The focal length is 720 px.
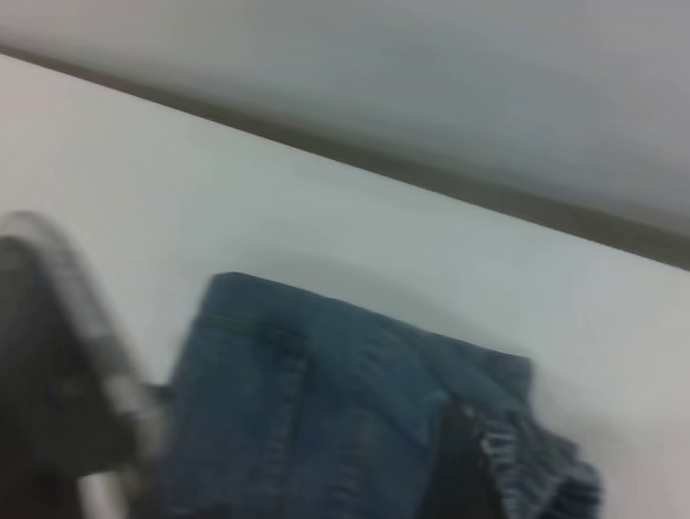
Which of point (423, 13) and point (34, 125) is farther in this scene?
point (34, 125)

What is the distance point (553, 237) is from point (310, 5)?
23.2cm

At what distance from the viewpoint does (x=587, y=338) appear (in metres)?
0.487

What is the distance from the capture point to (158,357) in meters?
0.538

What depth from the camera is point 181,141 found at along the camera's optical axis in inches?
23.50

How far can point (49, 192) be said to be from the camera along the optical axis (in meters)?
0.603

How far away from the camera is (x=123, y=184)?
0.594 m

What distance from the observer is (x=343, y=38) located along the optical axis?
0.497 m

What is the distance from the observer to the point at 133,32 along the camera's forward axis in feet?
1.952

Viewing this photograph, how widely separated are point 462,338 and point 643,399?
12.2 centimetres

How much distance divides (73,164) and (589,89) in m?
0.411

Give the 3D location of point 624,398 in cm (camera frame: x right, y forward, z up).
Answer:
(18.2, 47.1, -9.1)

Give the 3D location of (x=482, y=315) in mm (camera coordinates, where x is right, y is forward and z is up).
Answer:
(97, 506, -40)

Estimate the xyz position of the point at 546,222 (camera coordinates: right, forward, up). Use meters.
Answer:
(0.160, 0.572, 0.030)

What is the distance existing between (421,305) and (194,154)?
22.7 centimetres

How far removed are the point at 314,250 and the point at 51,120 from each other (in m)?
0.269

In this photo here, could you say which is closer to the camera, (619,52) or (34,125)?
(619,52)

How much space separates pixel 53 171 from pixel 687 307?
500 mm

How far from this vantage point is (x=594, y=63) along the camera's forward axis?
431mm

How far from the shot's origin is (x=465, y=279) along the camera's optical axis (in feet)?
1.694
